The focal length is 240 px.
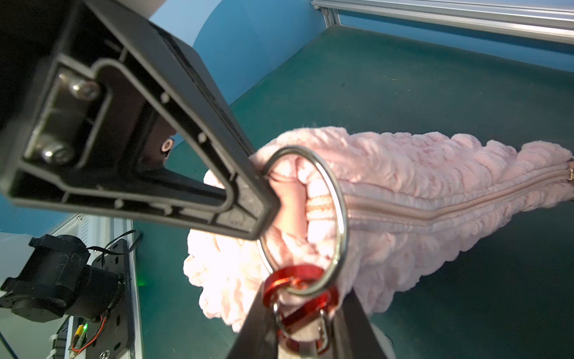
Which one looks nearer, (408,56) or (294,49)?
(408,56)

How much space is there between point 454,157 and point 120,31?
0.177 metres

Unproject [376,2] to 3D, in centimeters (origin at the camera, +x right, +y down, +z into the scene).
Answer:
(20.8, -38.2, 51.1)

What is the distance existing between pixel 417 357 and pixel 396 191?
0.222 m

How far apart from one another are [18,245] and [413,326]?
487 mm

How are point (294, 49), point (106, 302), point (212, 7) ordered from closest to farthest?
1. point (106, 302)
2. point (212, 7)
3. point (294, 49)

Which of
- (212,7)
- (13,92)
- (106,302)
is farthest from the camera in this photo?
(212,7)

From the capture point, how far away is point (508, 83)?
14.60 inches

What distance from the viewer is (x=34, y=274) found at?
33.0 centimetres

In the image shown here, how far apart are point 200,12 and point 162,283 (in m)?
0.543

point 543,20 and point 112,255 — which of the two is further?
point 112,255

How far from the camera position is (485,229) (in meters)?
0.148

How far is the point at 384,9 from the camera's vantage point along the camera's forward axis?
0.500 meters

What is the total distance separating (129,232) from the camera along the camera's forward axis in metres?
0.507

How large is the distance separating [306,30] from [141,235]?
2.176ft

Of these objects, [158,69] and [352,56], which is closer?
[158,69]

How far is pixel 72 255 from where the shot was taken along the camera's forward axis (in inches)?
14.41

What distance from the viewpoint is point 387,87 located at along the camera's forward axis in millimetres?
472

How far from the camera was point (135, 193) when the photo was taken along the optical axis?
0.280ft

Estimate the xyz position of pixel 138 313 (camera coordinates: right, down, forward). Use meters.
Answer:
(-0.240, 0.199, 0.402)

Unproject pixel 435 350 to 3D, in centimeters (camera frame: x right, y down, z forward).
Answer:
(14.8, 15.7, 24.2)

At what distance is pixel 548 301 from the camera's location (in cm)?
22.9

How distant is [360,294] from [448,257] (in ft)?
0.232
